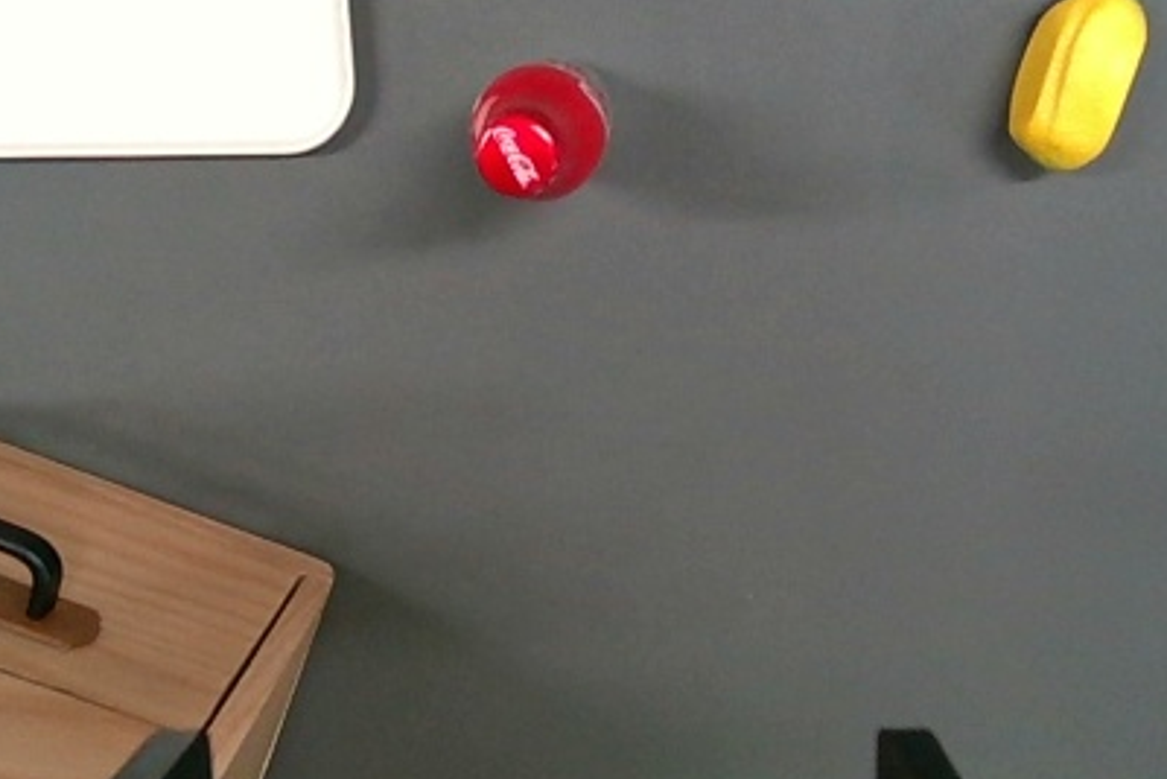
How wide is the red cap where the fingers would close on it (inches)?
approx. 1.1 inches

